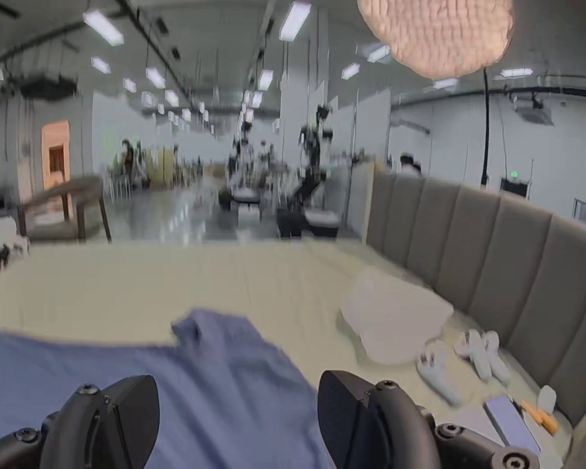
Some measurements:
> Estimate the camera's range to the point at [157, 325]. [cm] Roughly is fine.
45 centimetres.
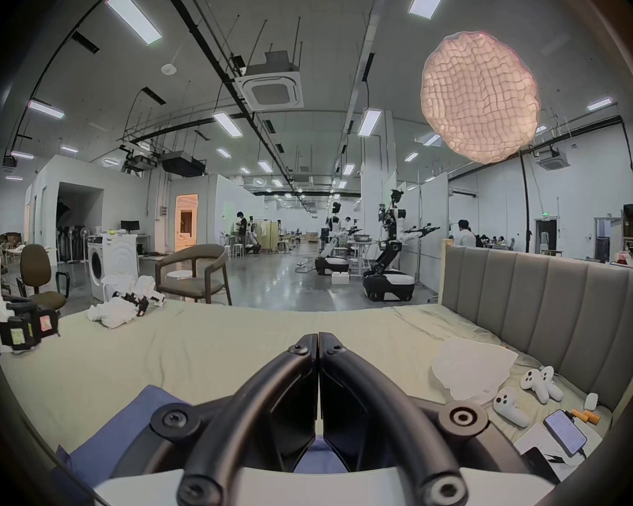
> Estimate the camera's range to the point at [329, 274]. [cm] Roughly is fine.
421 centimetres.
